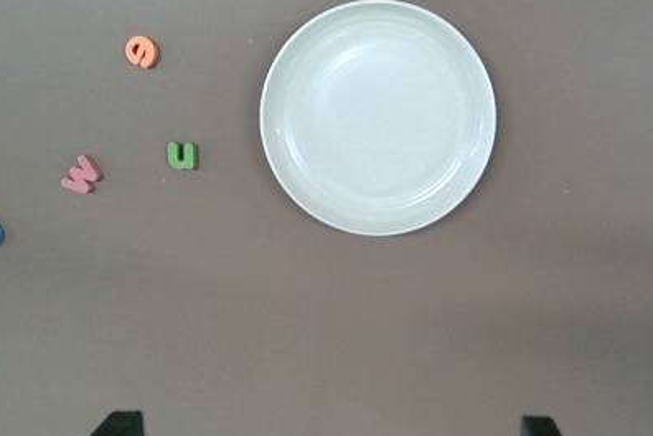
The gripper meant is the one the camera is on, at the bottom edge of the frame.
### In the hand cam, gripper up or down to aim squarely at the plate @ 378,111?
Up.

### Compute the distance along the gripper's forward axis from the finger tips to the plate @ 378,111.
404 millimeters.

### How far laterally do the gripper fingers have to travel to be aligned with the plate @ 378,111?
Right: 13 millimeters.

